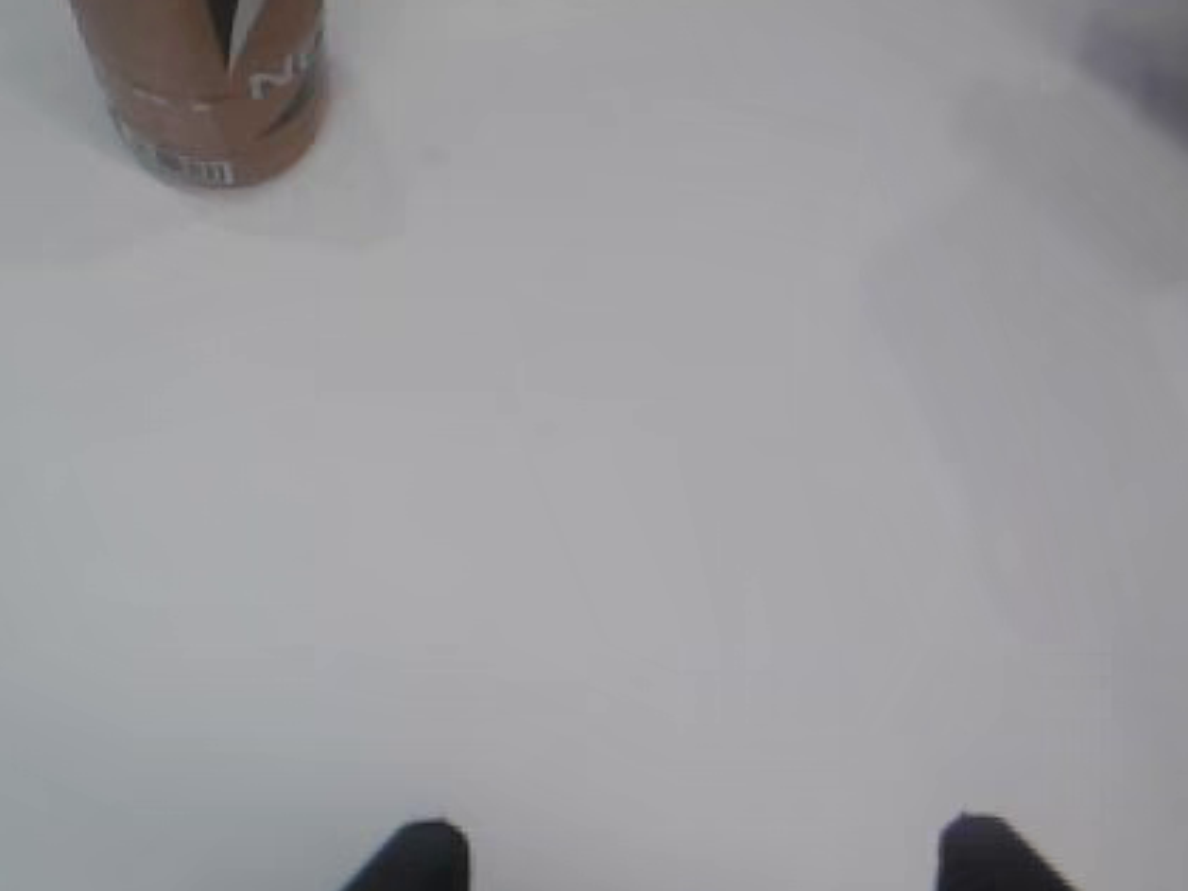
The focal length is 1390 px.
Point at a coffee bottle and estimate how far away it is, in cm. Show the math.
Location: (202, 9)
Edges: (92, 52), (321, 52)
Apparent size = 321 - 92 = 229 px
Actual size ≈ 5.0 cm
Distance = focal length * actual size / apparent size = 1390 * 5.0 / 229 = 30.3 cm
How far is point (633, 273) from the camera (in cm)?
40.5
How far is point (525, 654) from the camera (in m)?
0.379
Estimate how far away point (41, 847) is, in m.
0.341
